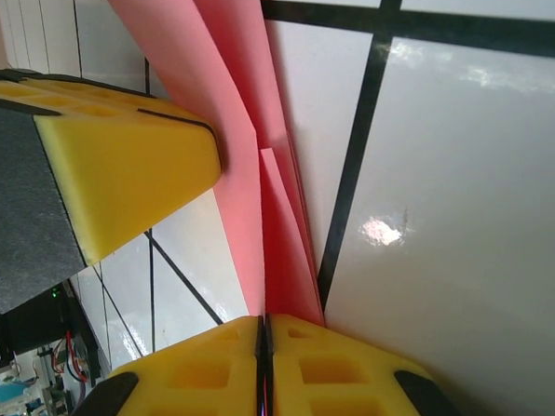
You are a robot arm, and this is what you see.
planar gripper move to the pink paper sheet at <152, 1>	left: 32 millimeters / up: 76 millimeters
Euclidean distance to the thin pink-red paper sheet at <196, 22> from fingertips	80 millimeters
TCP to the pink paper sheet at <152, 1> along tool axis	49 millimeters
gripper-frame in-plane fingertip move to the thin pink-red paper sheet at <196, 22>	left: 17 millimeters / up: 71 millimeters
